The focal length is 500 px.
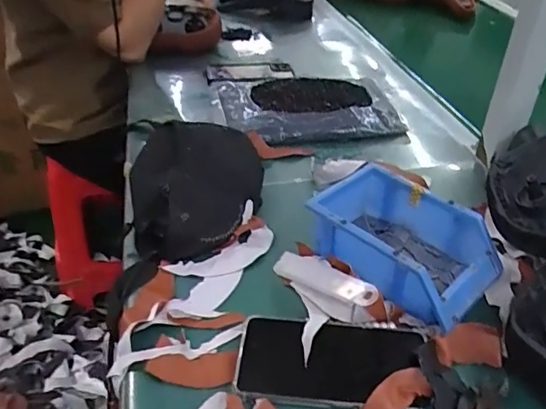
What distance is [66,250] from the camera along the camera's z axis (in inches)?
61.99

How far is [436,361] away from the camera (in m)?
0.43

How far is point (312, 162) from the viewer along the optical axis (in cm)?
73.6

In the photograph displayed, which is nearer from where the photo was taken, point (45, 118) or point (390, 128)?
point (390, 128)

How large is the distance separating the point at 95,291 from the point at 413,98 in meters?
1.01

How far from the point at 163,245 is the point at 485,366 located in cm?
34.4

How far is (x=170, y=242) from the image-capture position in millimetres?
551

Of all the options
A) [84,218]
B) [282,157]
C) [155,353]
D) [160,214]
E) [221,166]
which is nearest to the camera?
[155,353]

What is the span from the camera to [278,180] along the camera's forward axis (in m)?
0.69

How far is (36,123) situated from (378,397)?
97.7cm

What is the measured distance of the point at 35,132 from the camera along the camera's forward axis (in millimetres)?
1155

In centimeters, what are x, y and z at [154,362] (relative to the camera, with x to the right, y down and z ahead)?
(-10.1, 13.6, 43.7)

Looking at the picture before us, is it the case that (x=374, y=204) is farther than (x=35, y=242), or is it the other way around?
(x=35, y=242)

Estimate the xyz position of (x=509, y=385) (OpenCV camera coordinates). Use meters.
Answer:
(0.204, 0.156, 0.421)

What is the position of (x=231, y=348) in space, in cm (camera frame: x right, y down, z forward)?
(-3.8, 13.3, 46.5)

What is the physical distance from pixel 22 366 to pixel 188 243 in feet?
2.49

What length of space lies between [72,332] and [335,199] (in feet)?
3.40

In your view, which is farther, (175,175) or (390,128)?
(390,128)

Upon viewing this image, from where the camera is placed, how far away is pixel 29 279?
4.869ft

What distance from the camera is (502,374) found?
43.2 centimetres

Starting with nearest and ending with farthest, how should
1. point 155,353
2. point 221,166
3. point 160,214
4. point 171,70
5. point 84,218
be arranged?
1. point 155,353
2. point 160,214
3. point 221,166
4. point 171,70
5. point 84,218

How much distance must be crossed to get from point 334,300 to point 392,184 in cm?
16.3

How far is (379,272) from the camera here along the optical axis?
0.49 metres
